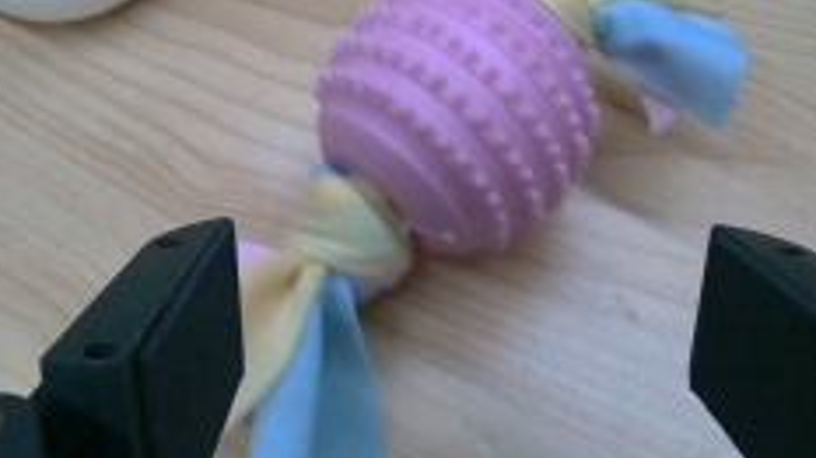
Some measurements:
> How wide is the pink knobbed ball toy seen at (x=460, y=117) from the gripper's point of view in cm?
5.4
